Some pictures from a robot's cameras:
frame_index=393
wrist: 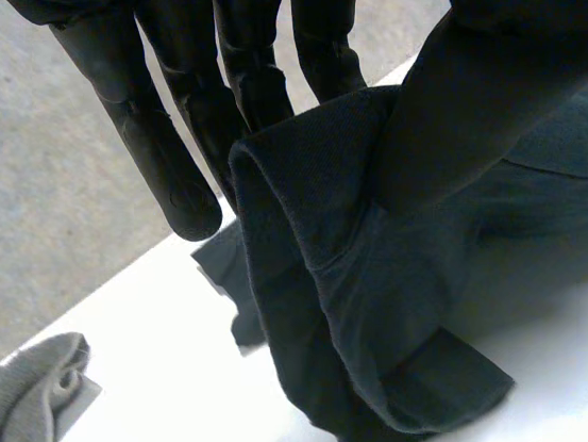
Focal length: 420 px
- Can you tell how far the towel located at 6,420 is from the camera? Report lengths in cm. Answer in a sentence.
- Relative to the camera, the towel located at 6,420 sits at a depth of 39.1cm.
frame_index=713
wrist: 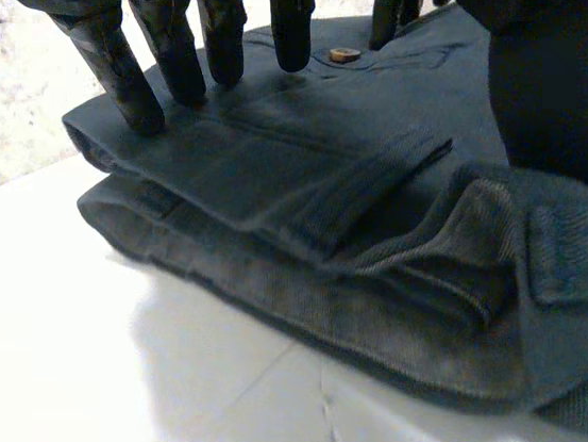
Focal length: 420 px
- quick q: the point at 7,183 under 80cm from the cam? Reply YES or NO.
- YES
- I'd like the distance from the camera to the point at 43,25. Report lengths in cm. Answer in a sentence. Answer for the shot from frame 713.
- Measured from the camera, the point at 43,25 is 52.5cm away.
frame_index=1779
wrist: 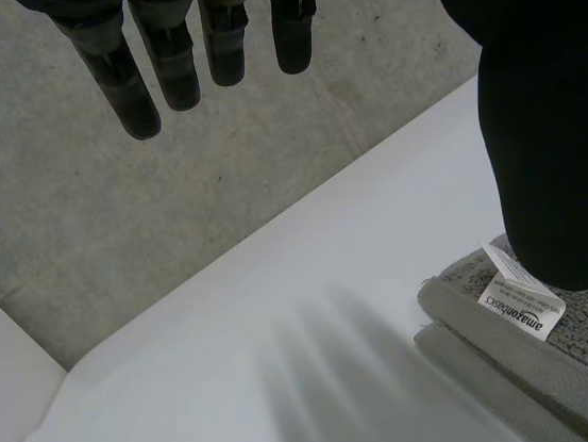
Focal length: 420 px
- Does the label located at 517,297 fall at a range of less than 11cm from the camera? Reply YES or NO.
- NO
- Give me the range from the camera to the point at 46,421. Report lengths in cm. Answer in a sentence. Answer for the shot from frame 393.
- Judging by eye, the point at 46,421 is 39.1cm from the camera.
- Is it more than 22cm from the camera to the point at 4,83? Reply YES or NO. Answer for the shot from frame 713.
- YES
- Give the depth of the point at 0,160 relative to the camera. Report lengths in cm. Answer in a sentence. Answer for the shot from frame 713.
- The distance between the camera and the point at 0,160 comes out to 51.2cm.
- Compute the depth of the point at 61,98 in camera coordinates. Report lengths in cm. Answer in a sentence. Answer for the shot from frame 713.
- The camera sees the point at 61,98 at a depth of 54.8cm.
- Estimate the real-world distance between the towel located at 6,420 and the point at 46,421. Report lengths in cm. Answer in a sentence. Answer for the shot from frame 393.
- A string stretched from the towel located at 6,420 to the point at 46,421 would measure 3.6cm.
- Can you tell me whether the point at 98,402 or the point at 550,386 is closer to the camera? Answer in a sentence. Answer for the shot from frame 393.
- Weighing the point at 98,402 against the point at 550,386 for camera distance, the nearer is the point at 550,386.
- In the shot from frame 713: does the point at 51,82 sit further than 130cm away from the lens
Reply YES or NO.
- NO
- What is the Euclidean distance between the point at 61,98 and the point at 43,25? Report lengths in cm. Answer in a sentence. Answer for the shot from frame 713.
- From the point at 61,98 to the point at 43,25 it is 8.7cm.
